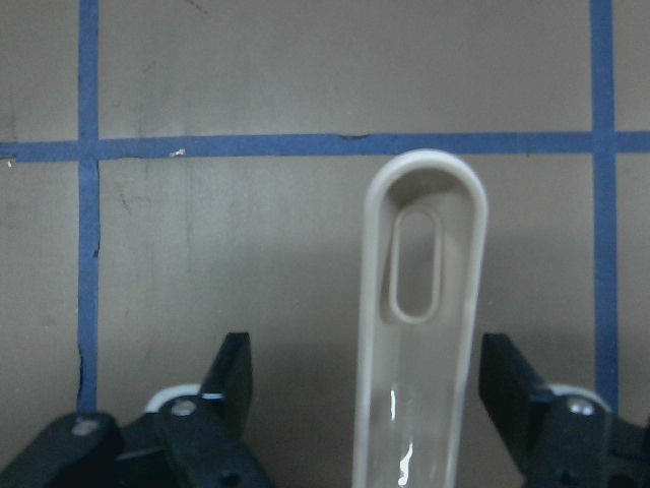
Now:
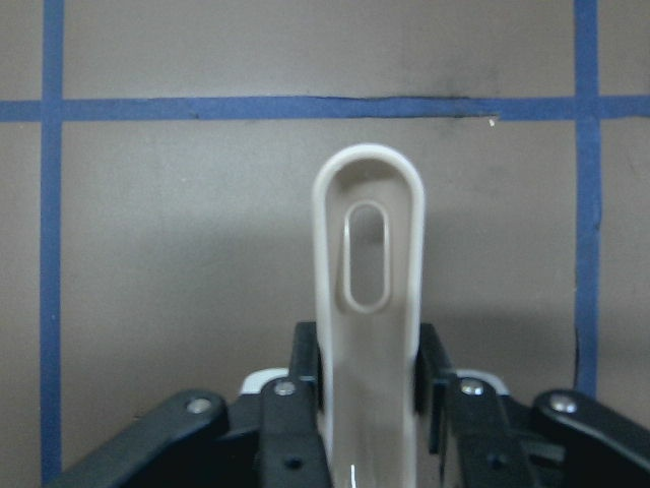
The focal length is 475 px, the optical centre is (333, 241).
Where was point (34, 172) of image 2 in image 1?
out of view
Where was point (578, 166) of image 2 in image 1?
[80, 201]
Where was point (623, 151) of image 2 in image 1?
[117, 188]
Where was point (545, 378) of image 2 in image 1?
[53, 392]
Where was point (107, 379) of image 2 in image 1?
out of view
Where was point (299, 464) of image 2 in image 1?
on the gripper
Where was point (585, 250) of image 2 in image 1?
[86, 276]
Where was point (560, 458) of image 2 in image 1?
on the gripper
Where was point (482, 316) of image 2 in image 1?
[1, 336]
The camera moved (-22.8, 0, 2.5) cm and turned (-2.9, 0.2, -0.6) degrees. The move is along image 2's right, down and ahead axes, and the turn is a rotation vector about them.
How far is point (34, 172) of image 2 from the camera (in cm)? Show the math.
Match in image 1: out of view, so can't triangulate
Estimated depth: about 21.9 cm
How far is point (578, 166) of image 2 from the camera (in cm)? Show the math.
Match in image 1: (80, 201)
Lens distortion: small
Corrected for the turn = (80, 201) rotated by (2.9, -0.2, 0.6) degrees = (77, 174)
Shift in x = 77 - 578 = -501 px
Pixels from centre = 77 - 333 = -256 px
Depth = (focal length * move right - pixels from centre * move ahead) / shift = (475 * (-22.8) - (-256) * 2.5) / (-501) = (-10830 - (-640)) / (-501) = -10190 / (-501) = 20.3 cm
